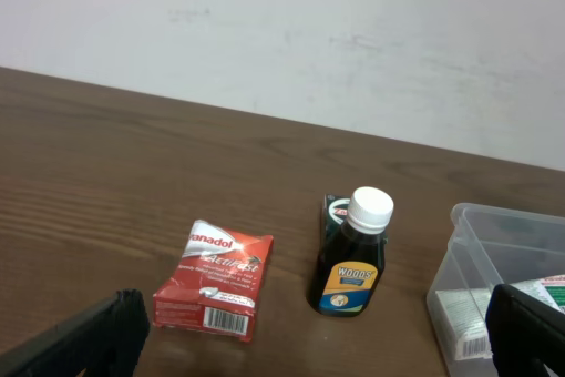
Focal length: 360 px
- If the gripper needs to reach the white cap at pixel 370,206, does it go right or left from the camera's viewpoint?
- right
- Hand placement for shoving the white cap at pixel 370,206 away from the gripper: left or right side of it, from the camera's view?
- left
